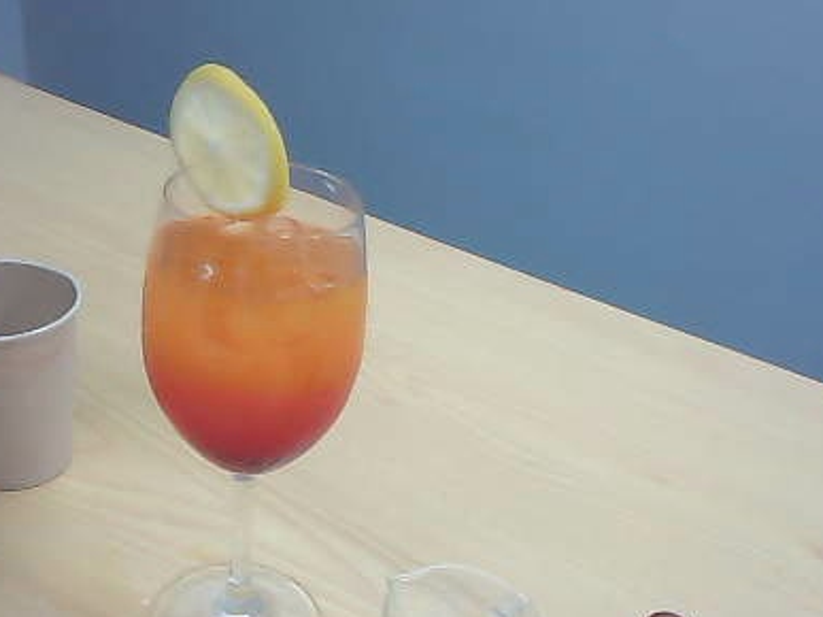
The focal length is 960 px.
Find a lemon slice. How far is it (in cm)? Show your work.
Position in the image: (224, 132)
Edges: (192, 70), (263, 213)
Size in pixels = sqrt((263 - 192)^2 + (213 - 70)^2) = 160 px
True size: about 5.2 cm
Depth = focal length * true size / size in pixels = 960 * 5.2 / 160 = 31.2 cm
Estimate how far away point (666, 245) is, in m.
1.214
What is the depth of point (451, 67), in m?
1.254
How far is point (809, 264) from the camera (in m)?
1.136
